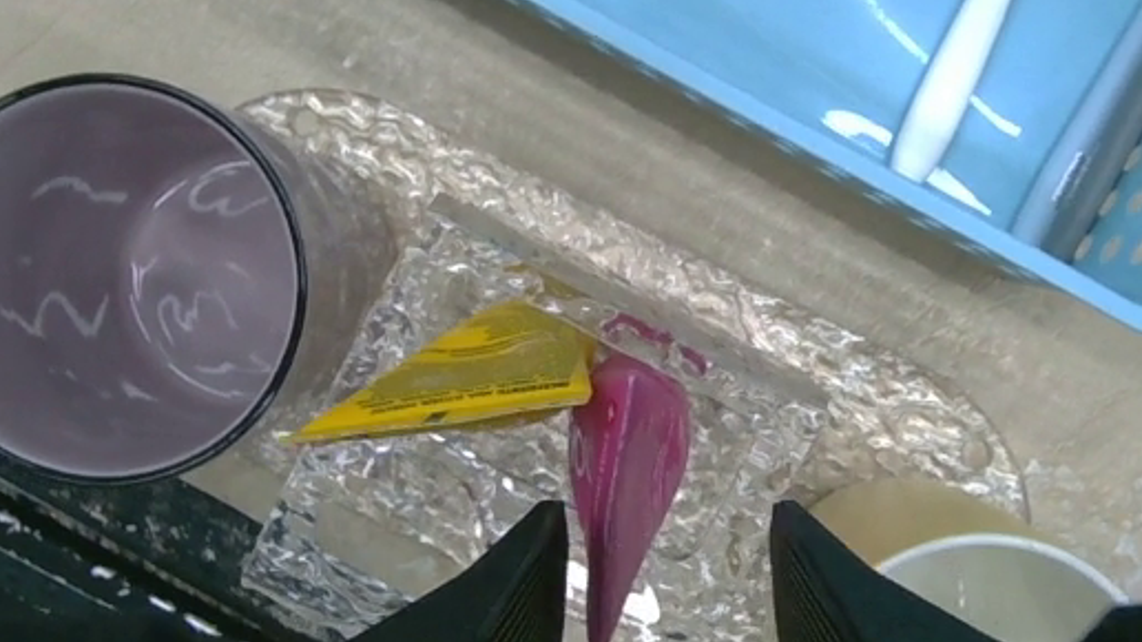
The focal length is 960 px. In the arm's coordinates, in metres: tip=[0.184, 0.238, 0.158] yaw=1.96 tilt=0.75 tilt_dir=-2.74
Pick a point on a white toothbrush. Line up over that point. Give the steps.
White toothbrush: at (959, 60)
Where the gripper would land: (670, 514)
Error right in the picture ≈ 0.086 m
Error up in the picture ≈ 0.103 m
Picture right, in the arm's axes = (cos(yaw), sin(yaw)) = (cos(1.96), sin(1.96)) = (-0.379, 0.925)
Picture up, in the arm's axes = (-sin(yaw), cos(yaw)) = (-0.925, -0.379)
Move = error right × picture right + error up × picture up = 0.086 × (-0.379, 0.925) + 0.103 × (-0.925, -0.379) = (-0.128, 0.041) m
New position = tip + move = (0.184, 0.238) + (-0.128, 0.041) = (0.056, 0.279) m
Length of the move = √((-0.128)² + 0.041²) = 0.134 m
Lined up before the move (within 0.02 m)? 0.134 ≥ 0.02, so no
